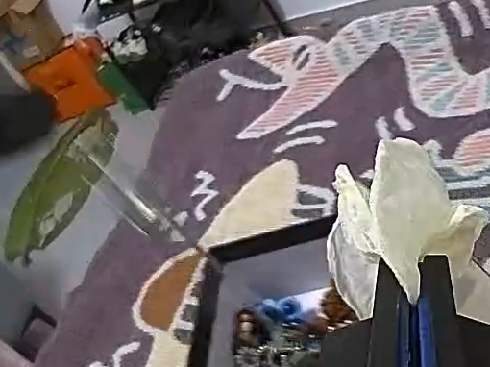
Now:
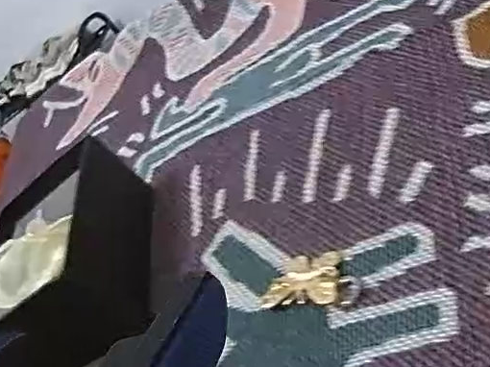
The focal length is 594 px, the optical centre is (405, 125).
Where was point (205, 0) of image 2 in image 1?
[475, 26]
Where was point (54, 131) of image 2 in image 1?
[232, 109]
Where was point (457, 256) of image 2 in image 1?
out of view
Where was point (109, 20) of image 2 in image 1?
out of view
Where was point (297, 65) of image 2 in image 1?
out of view
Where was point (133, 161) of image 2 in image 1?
hidden
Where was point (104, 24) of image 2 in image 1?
out of view
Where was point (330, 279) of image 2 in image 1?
out of view
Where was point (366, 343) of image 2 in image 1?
out of view
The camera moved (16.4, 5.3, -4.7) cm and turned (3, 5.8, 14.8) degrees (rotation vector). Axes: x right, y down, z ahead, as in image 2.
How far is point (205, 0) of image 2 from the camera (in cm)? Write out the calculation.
Match in image 1: (475, 26)
Lens distortion: too large to triangulate
Estimated depth ≈ 48.9 cm
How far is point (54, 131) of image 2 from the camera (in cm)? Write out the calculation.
Match in image 1: (232, 109)
Lens distortion: too large to triangulate
Estimated depth ≈ 53.2 cm
